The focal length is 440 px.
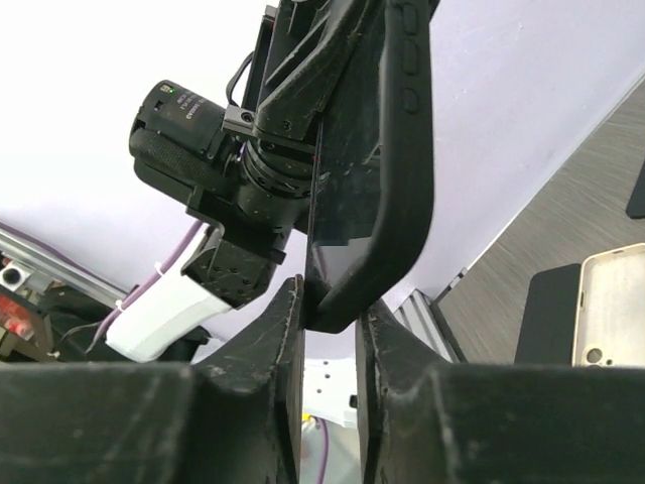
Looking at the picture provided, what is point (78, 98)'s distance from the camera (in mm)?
641

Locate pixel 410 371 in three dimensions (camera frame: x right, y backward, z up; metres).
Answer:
(0.015, -0.075, -0.023)

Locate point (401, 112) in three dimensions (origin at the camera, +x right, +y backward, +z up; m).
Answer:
(0.016, -0.088, 0.026)

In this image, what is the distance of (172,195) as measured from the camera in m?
0.307

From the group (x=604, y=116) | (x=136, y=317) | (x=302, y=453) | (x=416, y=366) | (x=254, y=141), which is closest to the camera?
(x=416, y=366)

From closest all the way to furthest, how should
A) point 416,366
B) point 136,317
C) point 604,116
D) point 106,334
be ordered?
point 416,366 → point 136,317 → point 106,334 → point 604,116

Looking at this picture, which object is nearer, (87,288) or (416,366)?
(416,366)

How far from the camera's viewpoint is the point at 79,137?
0.662m

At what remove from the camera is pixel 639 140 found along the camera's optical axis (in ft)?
1.714

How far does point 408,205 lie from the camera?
82 mm

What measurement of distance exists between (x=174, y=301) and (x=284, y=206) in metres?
0.164

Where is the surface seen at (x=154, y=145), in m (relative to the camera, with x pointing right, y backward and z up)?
(-0.103, -0.272, 0.059)

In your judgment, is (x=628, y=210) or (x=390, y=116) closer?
(x=390, y=116)

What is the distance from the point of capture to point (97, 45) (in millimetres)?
615

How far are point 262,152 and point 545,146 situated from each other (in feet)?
1.989

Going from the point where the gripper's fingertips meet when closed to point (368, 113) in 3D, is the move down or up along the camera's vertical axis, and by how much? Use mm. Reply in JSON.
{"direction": "up", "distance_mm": 52}

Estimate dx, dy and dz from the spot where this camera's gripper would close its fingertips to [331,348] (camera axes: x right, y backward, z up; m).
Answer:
(0.013, -0.666, -0.182)

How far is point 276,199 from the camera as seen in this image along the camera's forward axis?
0.916 feet

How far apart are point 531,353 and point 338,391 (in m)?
0.223

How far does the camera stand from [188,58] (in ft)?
2.056

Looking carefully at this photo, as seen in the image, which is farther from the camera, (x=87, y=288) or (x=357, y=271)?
(x=87, y=288)

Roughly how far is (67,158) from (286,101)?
0.624 m

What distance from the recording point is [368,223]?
91mm

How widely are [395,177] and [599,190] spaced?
1.862 ft

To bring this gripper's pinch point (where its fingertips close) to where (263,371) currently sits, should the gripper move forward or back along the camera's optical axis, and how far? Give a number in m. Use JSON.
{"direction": "back", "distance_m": 0.073}

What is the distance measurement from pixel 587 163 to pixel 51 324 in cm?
80.4

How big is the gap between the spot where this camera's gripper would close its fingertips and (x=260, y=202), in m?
0.151
